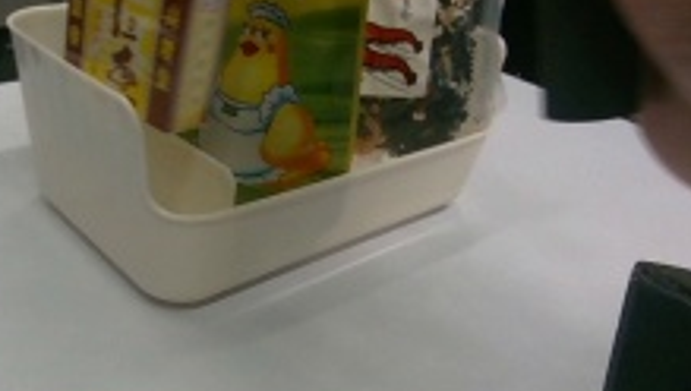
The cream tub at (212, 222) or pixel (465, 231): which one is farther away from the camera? pixel (465, 231)
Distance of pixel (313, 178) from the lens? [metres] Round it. ~0.31 metres
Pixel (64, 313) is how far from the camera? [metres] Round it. ~0.27 metres
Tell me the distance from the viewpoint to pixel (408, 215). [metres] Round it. ~0.38 metres
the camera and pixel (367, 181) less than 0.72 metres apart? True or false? true
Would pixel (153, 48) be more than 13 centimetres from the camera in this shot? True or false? true
